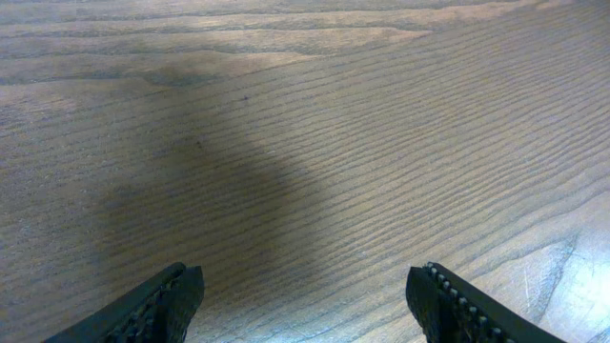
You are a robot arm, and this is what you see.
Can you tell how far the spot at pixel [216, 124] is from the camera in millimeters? 171mm
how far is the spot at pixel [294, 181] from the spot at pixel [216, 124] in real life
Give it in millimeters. 53mm
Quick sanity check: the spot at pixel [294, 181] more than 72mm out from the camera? yes
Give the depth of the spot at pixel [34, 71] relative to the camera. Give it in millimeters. 153mm
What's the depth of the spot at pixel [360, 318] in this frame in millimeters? 161mm
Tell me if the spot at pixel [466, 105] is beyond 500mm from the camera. no
